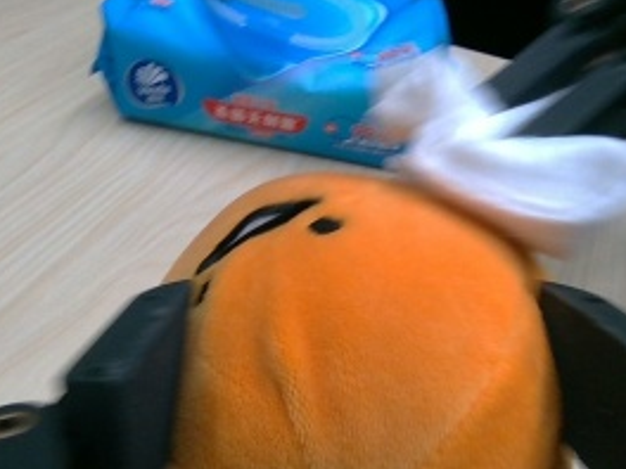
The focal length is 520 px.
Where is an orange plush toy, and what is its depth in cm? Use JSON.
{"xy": [368, 448], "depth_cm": 7.0}
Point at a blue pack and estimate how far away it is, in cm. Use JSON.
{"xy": [238, 67], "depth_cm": 27.5}
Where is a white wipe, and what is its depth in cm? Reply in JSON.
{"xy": [548, 188], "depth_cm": 9.8}
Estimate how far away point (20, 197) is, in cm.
26.9
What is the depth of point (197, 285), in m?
0.095
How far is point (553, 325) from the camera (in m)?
0.087
